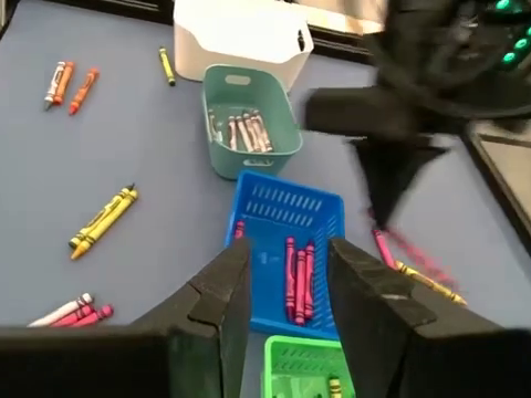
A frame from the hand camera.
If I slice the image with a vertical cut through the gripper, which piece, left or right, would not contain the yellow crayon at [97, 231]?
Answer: right
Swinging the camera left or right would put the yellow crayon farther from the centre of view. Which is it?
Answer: right
